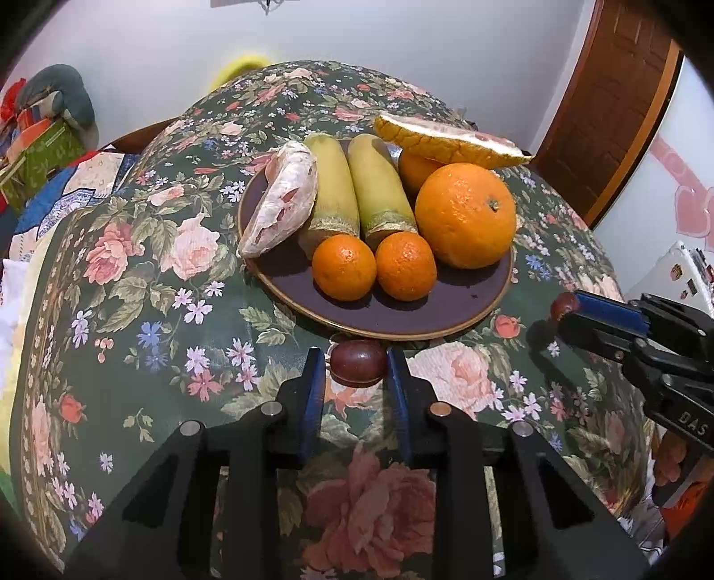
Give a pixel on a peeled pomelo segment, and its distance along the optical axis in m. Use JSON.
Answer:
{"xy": [281, 201], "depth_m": 0.118}

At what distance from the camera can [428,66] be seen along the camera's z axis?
1125mm

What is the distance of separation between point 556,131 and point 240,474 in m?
2.42

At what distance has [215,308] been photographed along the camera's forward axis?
0.13 meters

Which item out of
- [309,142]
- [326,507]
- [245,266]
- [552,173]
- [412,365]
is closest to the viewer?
[326,507]

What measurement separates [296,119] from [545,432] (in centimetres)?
44.0

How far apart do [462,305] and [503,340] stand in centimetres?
3.4

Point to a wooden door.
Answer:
(616, 103)

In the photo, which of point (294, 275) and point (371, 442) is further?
point (294, 275)

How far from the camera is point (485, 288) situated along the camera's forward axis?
16.0 cm

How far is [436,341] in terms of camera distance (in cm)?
14.2

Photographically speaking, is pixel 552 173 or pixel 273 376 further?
pixel 552 173

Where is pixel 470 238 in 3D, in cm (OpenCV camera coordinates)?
(6.1, -2.7, 13.8)

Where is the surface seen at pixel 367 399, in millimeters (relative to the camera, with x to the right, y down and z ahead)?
(4, 52, 120)

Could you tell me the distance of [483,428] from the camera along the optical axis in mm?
71

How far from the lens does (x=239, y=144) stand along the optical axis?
28.3 centimetres

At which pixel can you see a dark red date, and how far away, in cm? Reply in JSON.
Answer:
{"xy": [358, 362], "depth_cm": 11.9}

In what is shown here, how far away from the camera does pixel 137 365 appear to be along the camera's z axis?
102 millimetres

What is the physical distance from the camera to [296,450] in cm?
6.5

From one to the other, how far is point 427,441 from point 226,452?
58 mm

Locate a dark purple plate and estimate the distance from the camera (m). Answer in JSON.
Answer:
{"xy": [446, 308], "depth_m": 0.150}

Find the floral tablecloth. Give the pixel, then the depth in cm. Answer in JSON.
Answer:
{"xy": [156, 277], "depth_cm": 13.6}
